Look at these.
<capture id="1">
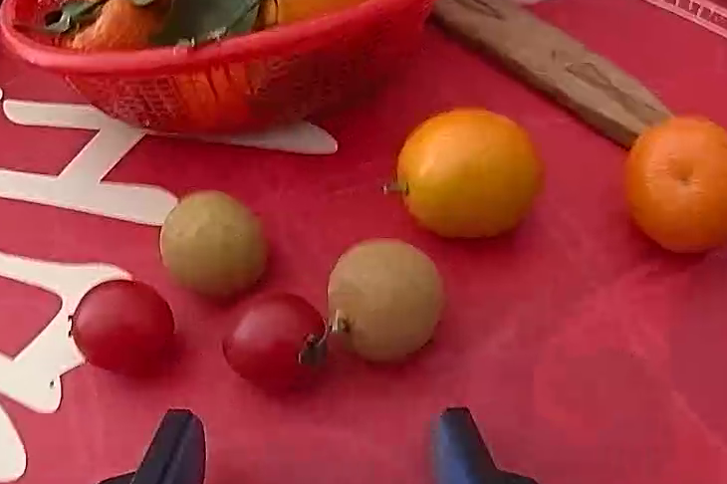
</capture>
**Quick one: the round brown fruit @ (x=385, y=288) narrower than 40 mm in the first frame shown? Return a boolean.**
true

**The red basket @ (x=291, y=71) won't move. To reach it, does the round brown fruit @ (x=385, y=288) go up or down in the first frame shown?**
up

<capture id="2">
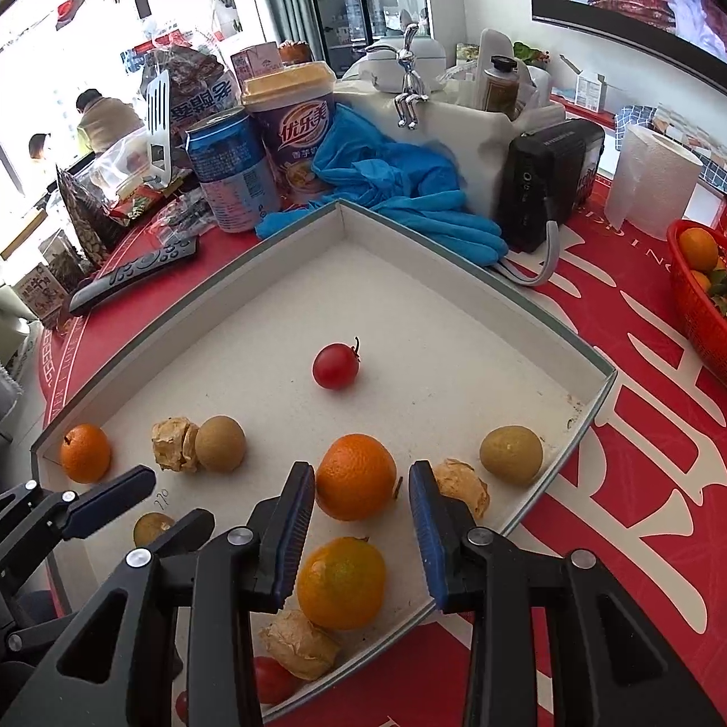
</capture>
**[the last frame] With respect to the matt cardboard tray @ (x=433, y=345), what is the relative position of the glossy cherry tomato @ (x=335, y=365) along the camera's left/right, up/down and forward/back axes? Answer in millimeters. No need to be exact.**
51 left, 12 down, 22 back

